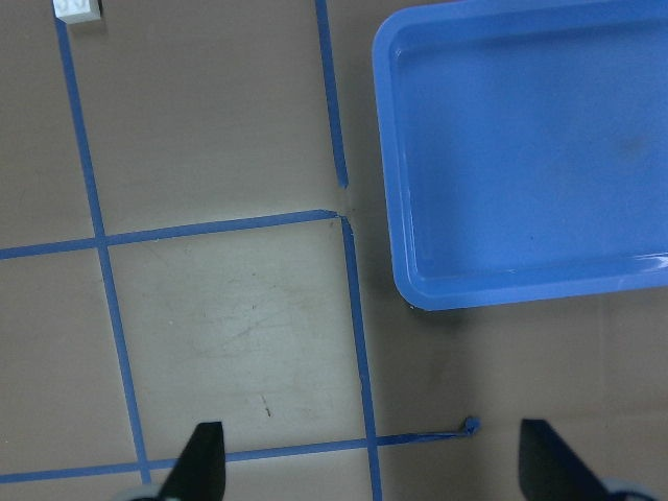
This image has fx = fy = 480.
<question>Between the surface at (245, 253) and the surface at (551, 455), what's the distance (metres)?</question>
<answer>0.384 m</answer>
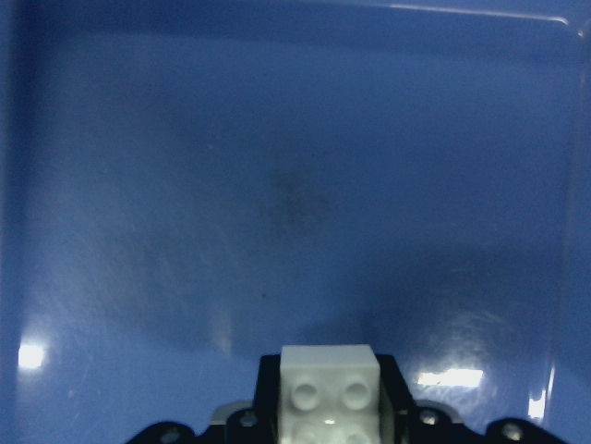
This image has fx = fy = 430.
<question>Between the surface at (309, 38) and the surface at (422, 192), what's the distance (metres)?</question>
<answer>0.073 m</answer>
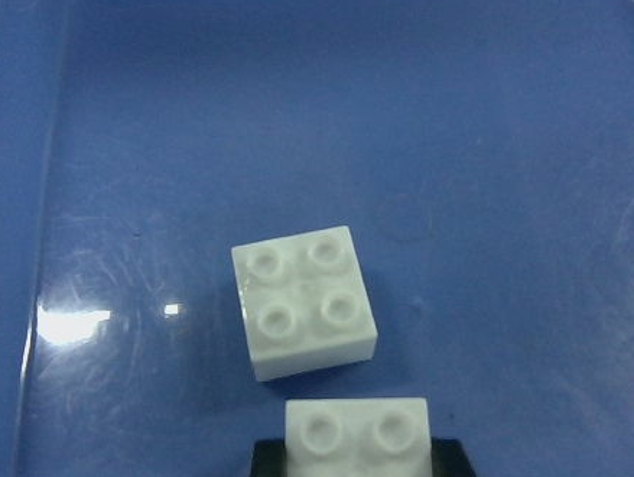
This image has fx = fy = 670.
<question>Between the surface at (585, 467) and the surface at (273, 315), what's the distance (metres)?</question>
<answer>0.088 m</answer>
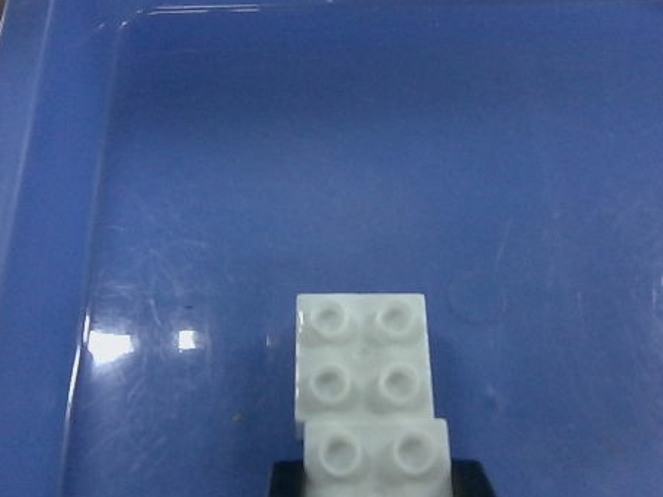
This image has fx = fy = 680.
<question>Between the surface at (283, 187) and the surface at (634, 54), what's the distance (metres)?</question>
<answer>0.130 m</answer>
